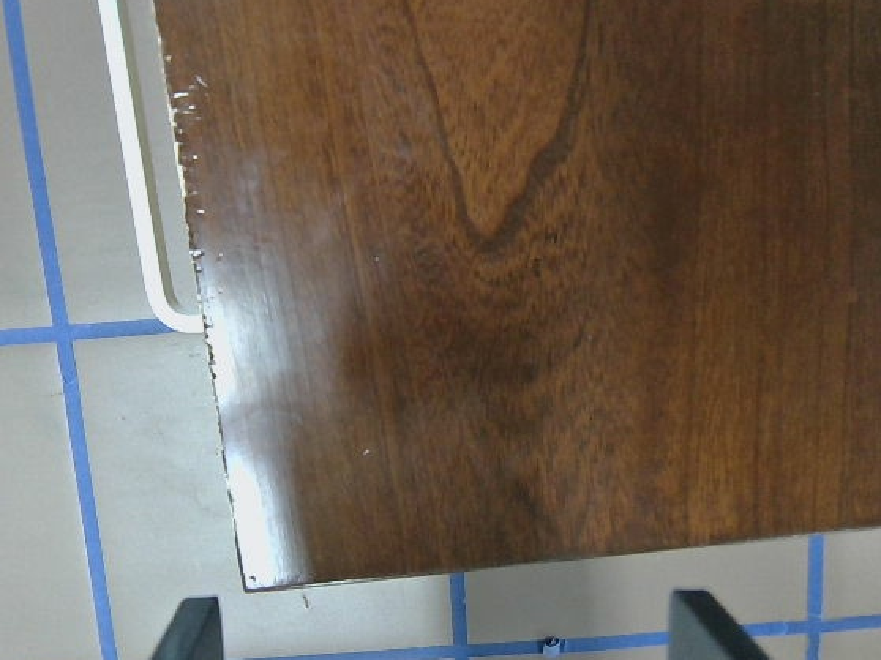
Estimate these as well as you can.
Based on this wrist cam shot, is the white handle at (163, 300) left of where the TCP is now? Yep.
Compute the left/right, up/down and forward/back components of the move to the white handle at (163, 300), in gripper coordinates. Left by 10.5 centimeters, up by 6.0 centimeters and forward by 15.1 centimeters.
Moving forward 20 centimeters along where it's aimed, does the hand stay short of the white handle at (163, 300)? Nope.
